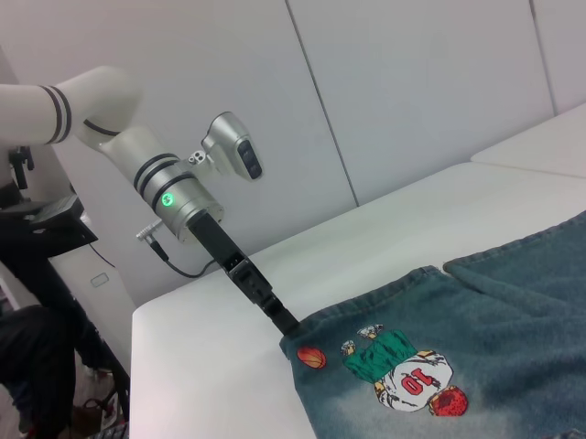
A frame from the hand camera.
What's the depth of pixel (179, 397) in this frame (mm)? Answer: Maybe 559 mm.
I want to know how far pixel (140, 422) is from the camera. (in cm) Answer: Somewhere near 54.3 cm.
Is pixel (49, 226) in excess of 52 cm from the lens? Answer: Yes
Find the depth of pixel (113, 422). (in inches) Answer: 58.4 in from the camera.
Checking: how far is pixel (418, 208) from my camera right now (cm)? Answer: 81.6 cm, roughly.
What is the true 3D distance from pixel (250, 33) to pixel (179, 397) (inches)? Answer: About 20.4 in, straight-line.
